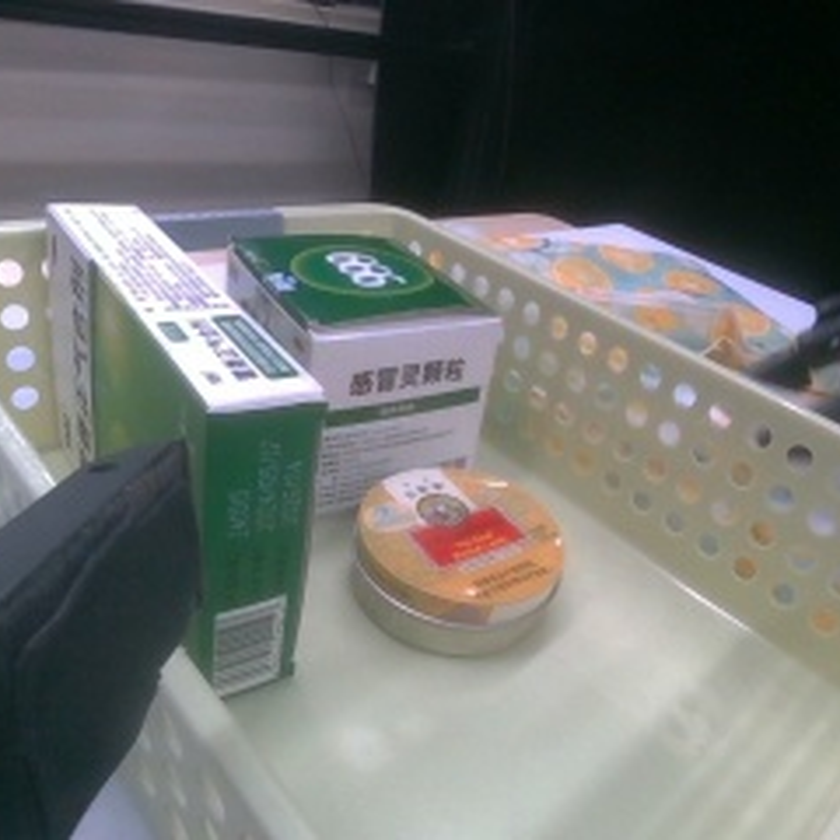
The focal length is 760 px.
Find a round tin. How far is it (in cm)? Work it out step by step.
Location: (456, 568)
Edge pixels: (358, 561), (561, 561)
Size in the image = 561 - 358 = 203 px
Actual size ≈ 6.6 cm
Distance = focal length * actual size / size in the image = 760 * 6.6 / 203 = 24.7 cm
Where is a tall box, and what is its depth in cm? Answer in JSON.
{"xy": [169, 365], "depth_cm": 17.6}
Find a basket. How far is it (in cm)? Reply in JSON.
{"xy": [715, 698], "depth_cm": 24.3}
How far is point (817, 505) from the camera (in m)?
0.247
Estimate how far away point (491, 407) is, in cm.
34.2
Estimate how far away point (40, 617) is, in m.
0.061
